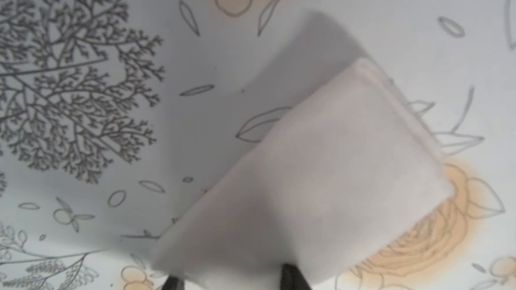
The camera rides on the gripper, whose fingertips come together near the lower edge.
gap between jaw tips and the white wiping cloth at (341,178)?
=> Around 0.047 meters
